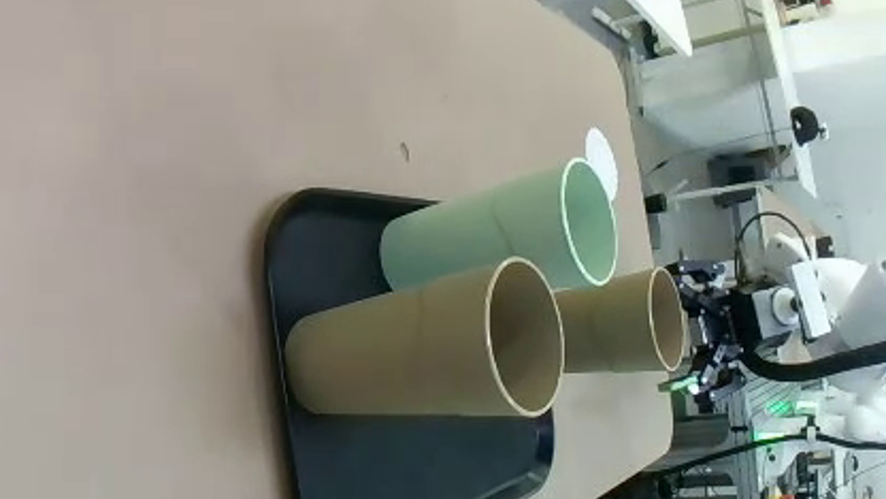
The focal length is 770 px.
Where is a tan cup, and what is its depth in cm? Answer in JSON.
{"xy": [465, 342], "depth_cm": 38.7}
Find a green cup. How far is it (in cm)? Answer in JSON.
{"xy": [550, 218], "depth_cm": 47.7}
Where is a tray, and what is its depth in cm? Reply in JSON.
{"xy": [384, 489], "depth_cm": 54.8}
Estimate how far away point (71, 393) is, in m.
0.35
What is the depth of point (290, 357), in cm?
47.3
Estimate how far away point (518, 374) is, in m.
0.46
